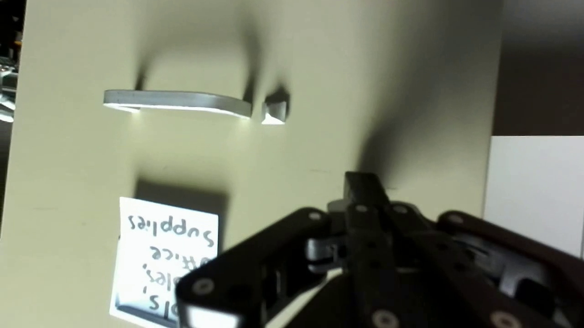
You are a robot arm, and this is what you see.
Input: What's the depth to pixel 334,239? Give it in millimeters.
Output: 123 mm.
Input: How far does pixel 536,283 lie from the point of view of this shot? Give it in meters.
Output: 0.097 m.
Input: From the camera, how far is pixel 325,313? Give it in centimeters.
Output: 8.4 cm.
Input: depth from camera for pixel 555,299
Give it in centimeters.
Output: 9.4 cm.
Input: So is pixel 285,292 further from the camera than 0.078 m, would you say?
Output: Yes.
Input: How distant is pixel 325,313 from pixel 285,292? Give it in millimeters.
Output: 35 mm.
